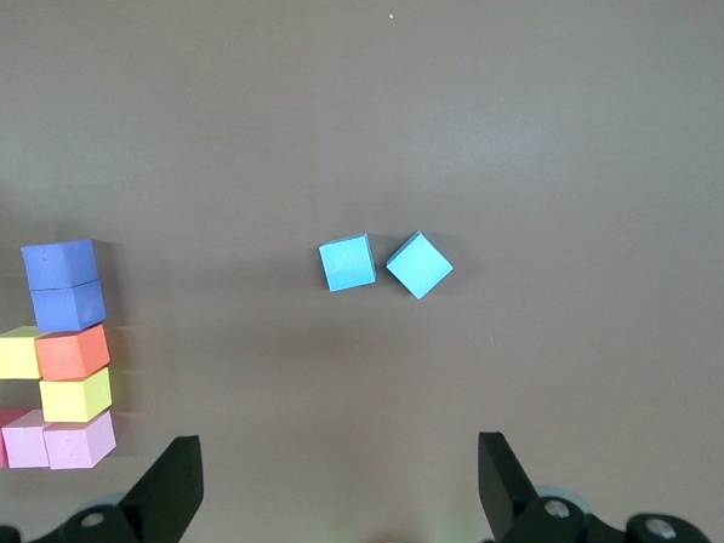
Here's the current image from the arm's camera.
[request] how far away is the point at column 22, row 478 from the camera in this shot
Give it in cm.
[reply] 76.2 centimetres
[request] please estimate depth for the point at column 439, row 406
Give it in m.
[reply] 0.681 metres
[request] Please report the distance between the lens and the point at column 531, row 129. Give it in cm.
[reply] 60.4 centimetres
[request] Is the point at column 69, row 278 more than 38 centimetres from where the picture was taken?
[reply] Yes
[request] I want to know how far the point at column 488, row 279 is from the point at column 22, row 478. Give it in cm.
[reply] 79.9 centimetres
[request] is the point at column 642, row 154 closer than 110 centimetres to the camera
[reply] Yes
